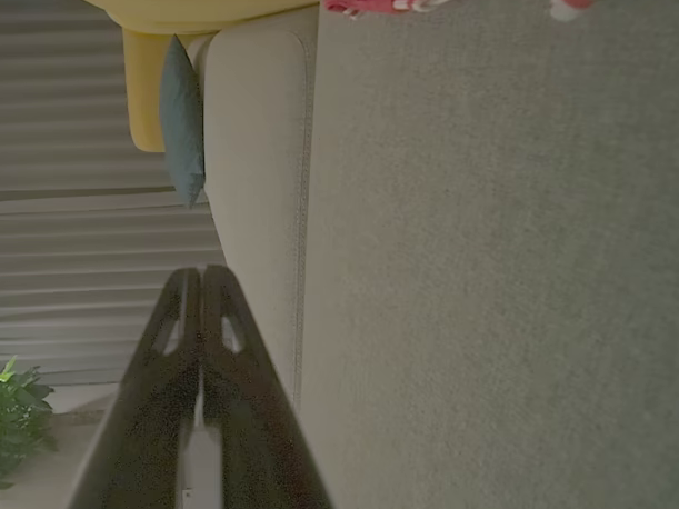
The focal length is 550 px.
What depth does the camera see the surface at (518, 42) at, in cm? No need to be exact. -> It's about 18 cm away.
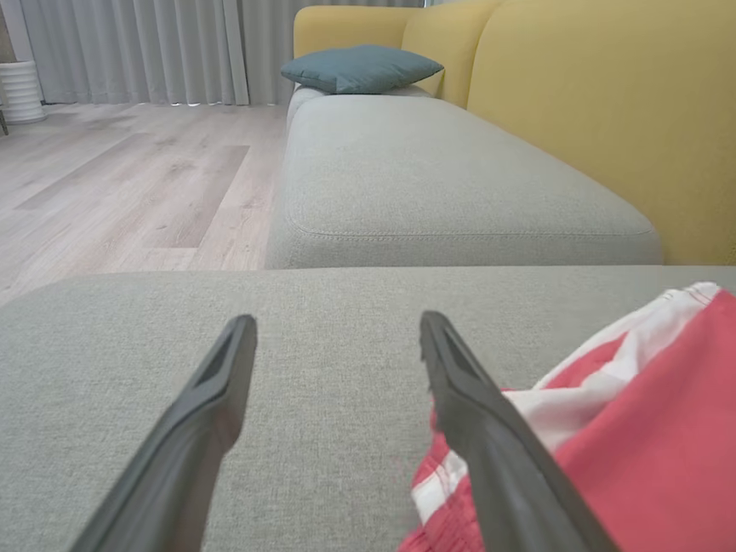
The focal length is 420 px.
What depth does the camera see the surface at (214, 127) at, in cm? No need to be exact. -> It's about 261 cm away.
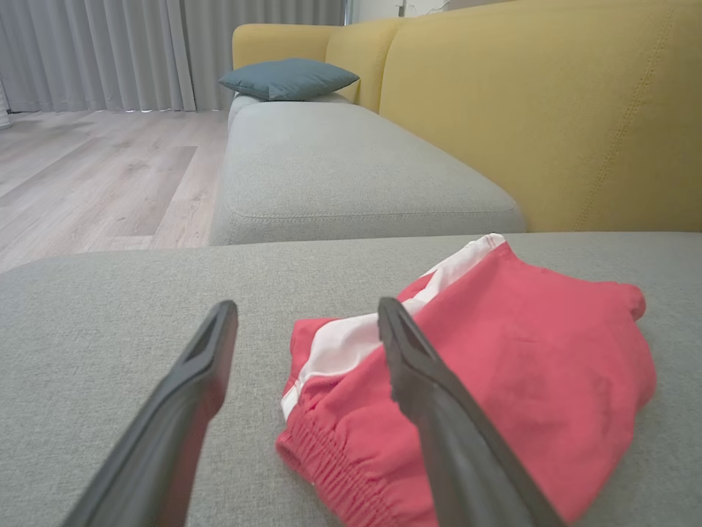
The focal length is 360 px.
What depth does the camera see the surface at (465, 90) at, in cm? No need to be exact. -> It's about 93 cm away.
